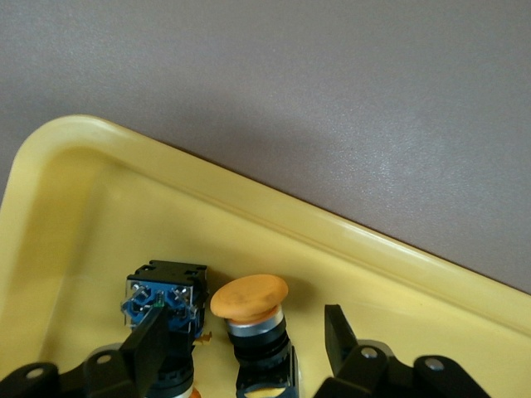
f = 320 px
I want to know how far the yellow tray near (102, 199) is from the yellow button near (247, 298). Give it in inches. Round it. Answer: About 4 in.
